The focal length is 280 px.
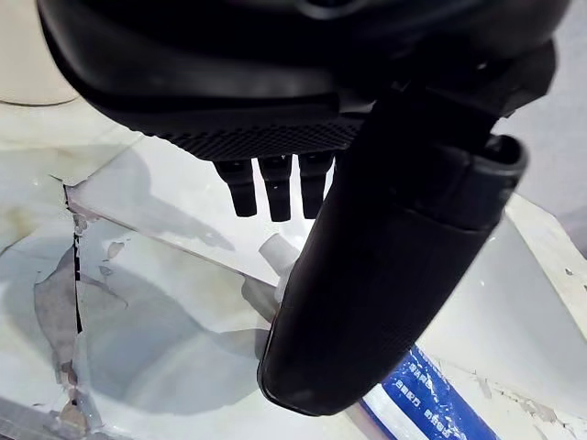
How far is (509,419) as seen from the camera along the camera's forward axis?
0.693ft

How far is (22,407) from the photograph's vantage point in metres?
0.10

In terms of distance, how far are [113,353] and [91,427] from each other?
2.7 centimetres

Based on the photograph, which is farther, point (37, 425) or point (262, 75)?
point (37, 425)

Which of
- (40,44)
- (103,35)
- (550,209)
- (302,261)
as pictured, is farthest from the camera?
(550,209)

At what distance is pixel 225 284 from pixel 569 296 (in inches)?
20.11

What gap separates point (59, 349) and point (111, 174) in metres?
0.11

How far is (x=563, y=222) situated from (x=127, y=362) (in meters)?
0.75

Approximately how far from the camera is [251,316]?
16.2 cm

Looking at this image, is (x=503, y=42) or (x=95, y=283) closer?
(x=503, y=42)

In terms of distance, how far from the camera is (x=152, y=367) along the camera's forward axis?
0.402ft

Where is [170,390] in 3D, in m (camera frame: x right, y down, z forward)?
(-0.058, 0.069, 0.120)

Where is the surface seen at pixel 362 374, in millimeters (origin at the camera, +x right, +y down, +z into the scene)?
(13, 33, 64)

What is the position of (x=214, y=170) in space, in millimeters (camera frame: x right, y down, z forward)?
(-74, -49, 227)

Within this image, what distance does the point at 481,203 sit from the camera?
43 mm

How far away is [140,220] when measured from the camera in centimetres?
16.7

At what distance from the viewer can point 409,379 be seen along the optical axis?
16.2 cm

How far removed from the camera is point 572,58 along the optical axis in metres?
0.38

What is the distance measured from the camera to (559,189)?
1.679 feet

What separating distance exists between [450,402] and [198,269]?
17.0 cm

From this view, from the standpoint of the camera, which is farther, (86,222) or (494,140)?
(86,222)

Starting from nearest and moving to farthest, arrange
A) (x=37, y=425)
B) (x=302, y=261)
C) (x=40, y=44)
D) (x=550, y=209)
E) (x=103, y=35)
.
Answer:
(x=103, y=35), (x=302, y=261), (x=37, y=425), (x=40, y=44), (x=550, y=209)

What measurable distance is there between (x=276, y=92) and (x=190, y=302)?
13.2 cm
